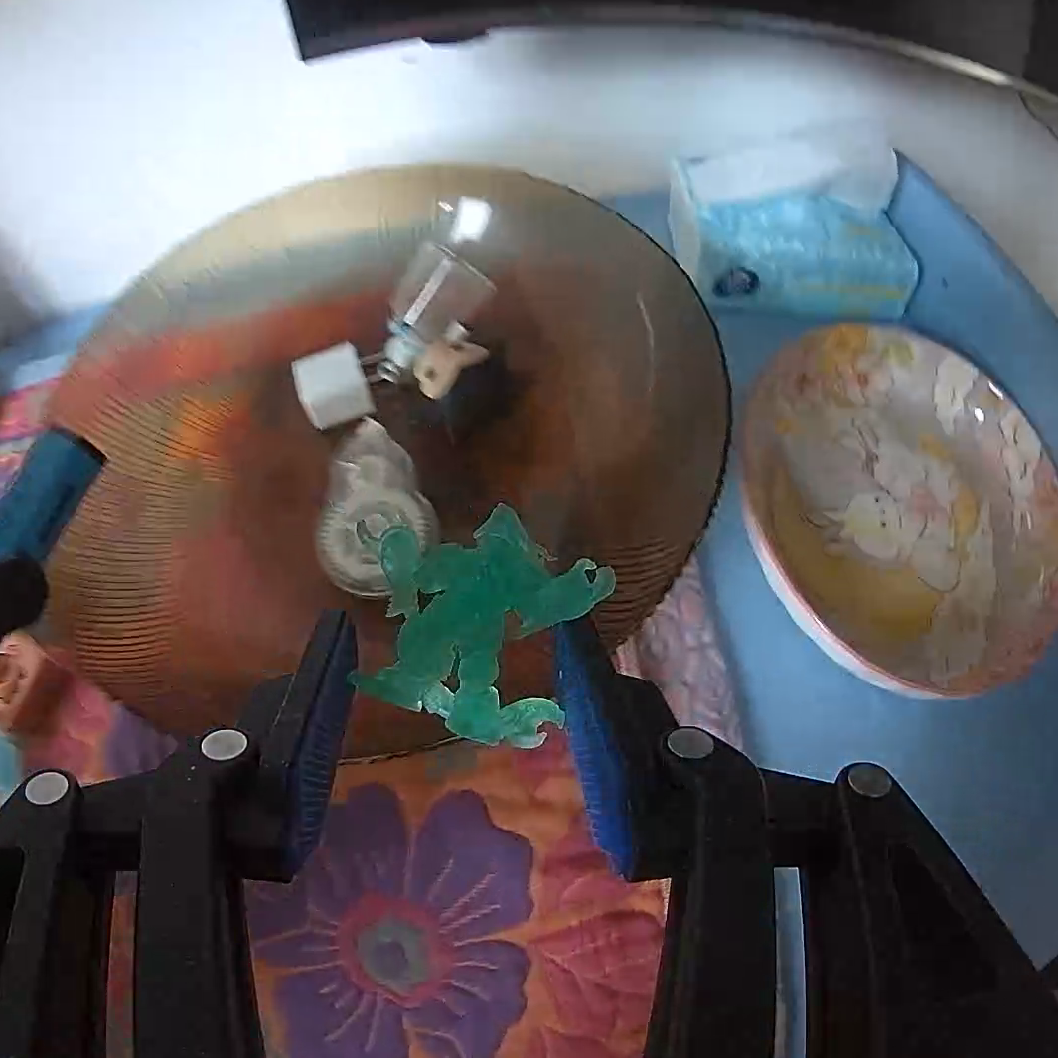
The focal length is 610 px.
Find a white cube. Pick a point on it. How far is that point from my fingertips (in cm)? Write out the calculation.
Where the fingertips would meet: at (453, 639), depth ~ 12.9 cm
White cube: at (329, 387), depth ~ 27.0 cm
Forward = object depth - fingertip depth = 27.0 - 12.9 = 14.1 cm
Right of the fingertips ~ -5.5 cm
Down from the fingertips ~ -7.4 cm
Total distance = sqrt(forward**2 + right**2 + down**2) = sqrt(14.1**2 + (-5.5)**2 + (-7.4)**2) = 16.8 cm
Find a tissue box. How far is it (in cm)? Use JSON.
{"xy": [788, 234], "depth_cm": 26.5}
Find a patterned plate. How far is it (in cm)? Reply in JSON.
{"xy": [907, 502], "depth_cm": 22.6}
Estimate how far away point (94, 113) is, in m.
0.28
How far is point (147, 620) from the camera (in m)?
0.20
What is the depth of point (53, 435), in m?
0.14
